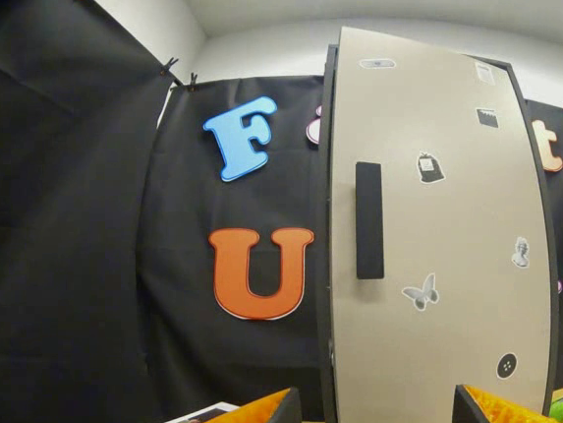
As seen in the photo, which lies farther from the camera: the surface at 480,150 or the tall pale cabinet at 447,309?
a) the tall pale cabinet at 447,309
b) the surface at 480,150
b)
Please tell me whether the surface at 335,24 or the surface at 227,265 is farther from the camera.
a) the surface at 335,24
b) the surface at 227,265
a)
Give the depth of the surface at 316,111 relative to the camera.
a) 1074mm
b) 5166mm
c) 2356mm
a)
Can you tell how far the surface at 508,172 is from the camera?
a) 380mm
b) 231mm
c) 141mm
d) 85mm
a)
How far from the camera would you say the surface at 535,266 is?
a) 98mm
b) 338mm
c) 53mm
d) 182mm
b)
In three-dimensional space, how far apart are the surface at 535,266 and the tall pale cabinet at 447,309?
a) 178mm
b) 110mm
a)
distance camera the surface at 172,81
a) 616mm
b) 1091mm
b)
